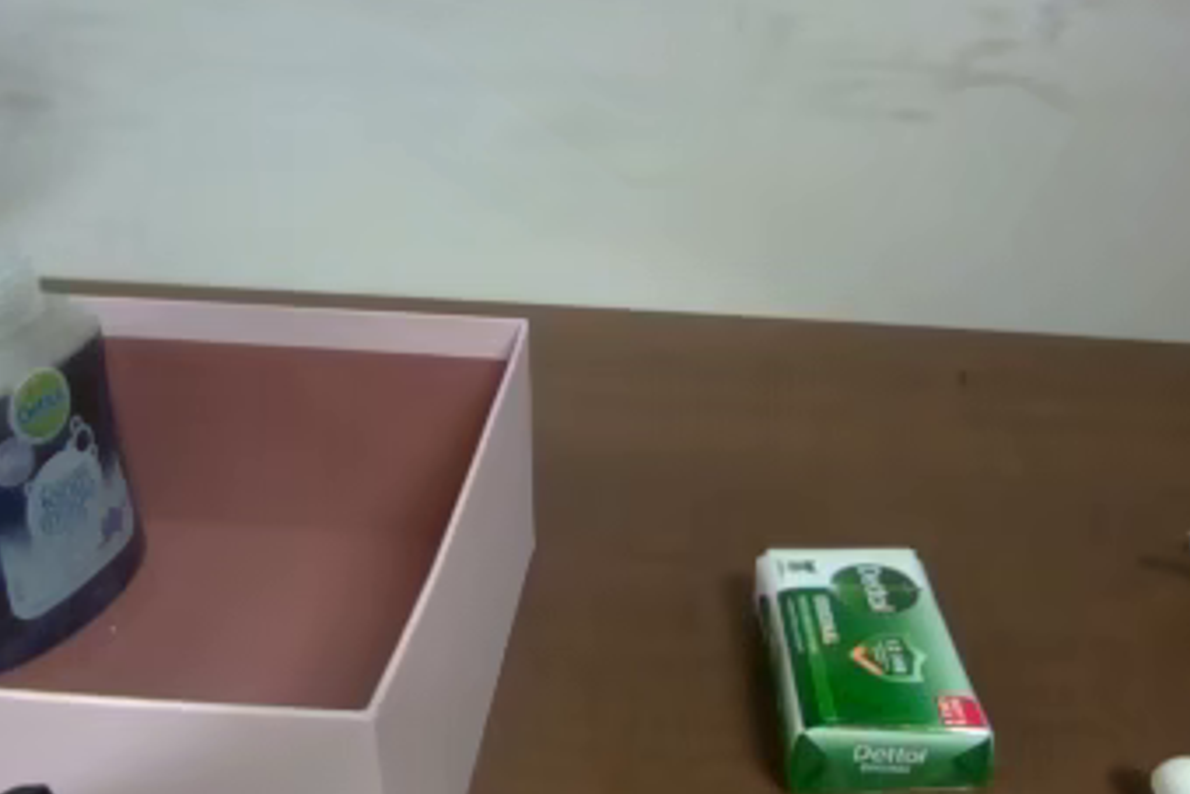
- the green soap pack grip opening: 5 cm
